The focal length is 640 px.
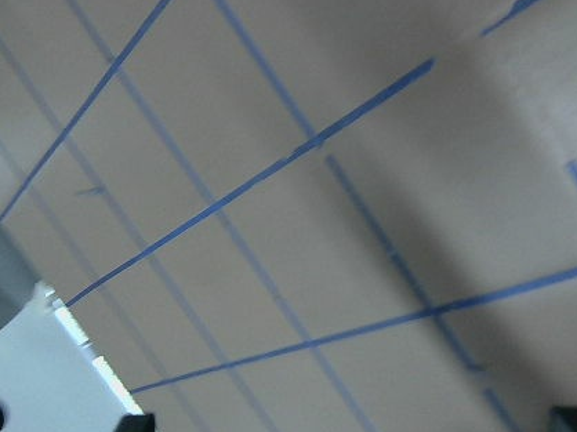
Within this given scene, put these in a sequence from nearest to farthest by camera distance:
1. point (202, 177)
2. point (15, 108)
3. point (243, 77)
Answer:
1. point (243, 77)
2. point (202, 177)
3. point (15, 108)

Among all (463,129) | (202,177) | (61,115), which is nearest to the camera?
(463,129)

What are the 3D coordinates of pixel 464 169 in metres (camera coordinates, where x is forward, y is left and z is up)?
(0.619, -0.171, 0.046)

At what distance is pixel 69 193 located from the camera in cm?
116.2

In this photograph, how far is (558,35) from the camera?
50.4 centimetres

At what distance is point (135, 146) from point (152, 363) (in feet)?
1.731

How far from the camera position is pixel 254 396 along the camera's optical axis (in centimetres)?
110.1

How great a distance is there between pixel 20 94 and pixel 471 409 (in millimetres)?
870

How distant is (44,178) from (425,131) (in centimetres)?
81.2

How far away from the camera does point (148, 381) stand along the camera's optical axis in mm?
1350

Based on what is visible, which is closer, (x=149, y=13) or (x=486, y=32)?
(x=486, y=32)

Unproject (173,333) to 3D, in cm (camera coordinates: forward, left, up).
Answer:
(117.8, 20.9, -21.3)

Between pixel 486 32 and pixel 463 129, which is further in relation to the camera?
pixel 463 129

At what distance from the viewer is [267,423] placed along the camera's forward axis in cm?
112.0

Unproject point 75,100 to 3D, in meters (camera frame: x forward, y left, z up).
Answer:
(0.996, 0.330, 0.180)

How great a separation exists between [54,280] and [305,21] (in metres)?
0.979

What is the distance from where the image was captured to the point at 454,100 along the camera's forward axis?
0.589 meters

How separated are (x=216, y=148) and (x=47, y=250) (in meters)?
0.668

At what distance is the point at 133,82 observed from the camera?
34.74 inches

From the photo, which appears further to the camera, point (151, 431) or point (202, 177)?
point (202, 177)

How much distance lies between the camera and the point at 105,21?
2.804ft

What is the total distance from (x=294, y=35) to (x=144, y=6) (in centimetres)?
23.4

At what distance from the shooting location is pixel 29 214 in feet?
4.317
